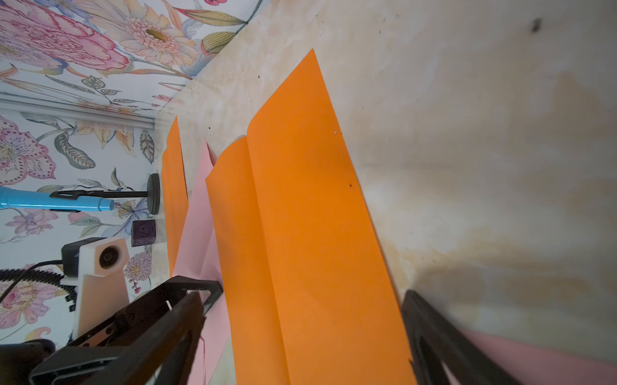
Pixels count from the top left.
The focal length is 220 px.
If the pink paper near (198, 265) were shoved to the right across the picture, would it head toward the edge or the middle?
the middle
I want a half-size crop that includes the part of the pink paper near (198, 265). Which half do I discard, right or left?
right
